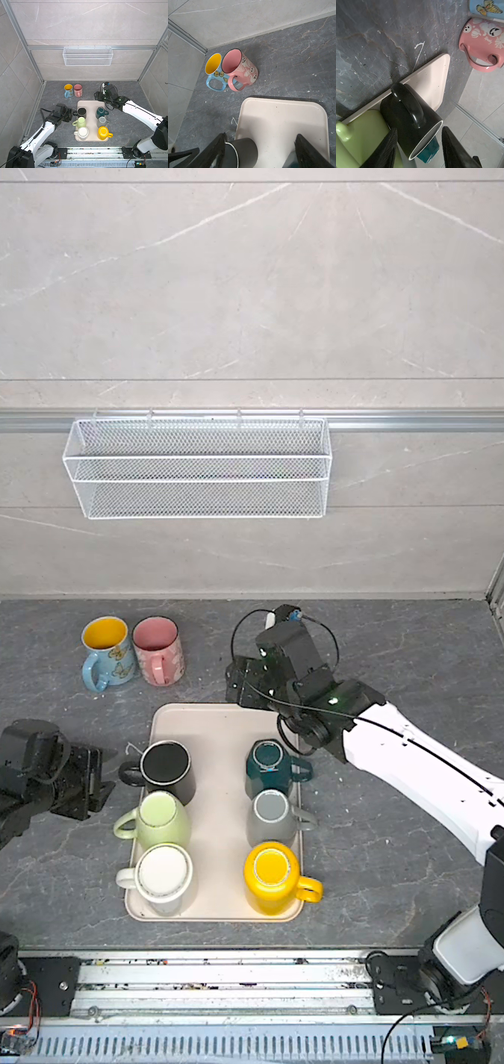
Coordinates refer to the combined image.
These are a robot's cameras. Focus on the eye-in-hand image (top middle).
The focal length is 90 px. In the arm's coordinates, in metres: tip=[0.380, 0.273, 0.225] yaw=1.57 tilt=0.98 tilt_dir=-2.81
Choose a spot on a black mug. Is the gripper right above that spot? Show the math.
Black mug: at (243, 146)
Where the gripper would land: (291, 132)
Error right in the picture ≈ -0.119 m
Error up in the picture ≈ -0.029 m
Picture right, in the arm's axes = (cos(yaw), sin(yaw)) = (cos(1.57), sin(1.57)) = (0.001, 1.000)
Picture up, in the arm's axes = (-sin(yaw), cos(yaw)) = (-1.000, 0.001)
Move = error right · picture right + error up · picture up = -0.119 · (0.001, 1.000) + (-0.029) · (-1.000, 0.001) = (0.029, -0.119) m
New position = tip + move = (0.380, 0.273) + (0.029, -0.119) = (0.409, 0.154) m
Length of the move = √(0.029² + (-0.119)²) = 0.122 m
Lined up (within 0.02 m)? 0.122 ≥ 0.02, so no
